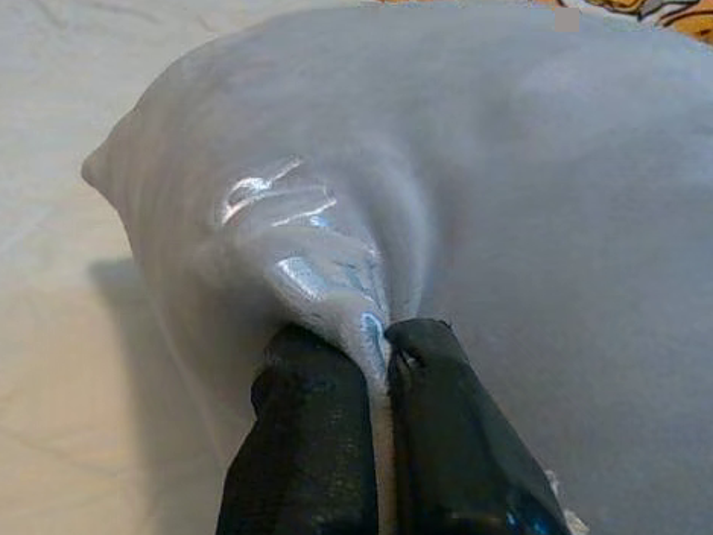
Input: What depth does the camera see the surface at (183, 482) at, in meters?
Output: about 0.275 m
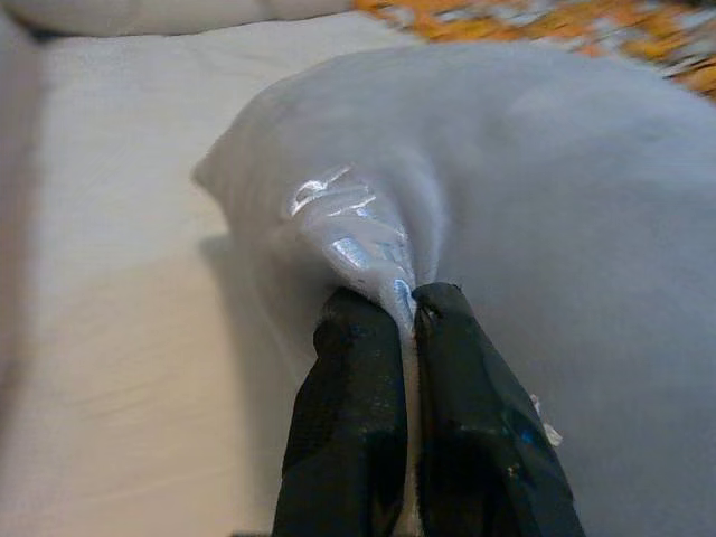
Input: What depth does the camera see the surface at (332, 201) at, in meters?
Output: about 0.106 m
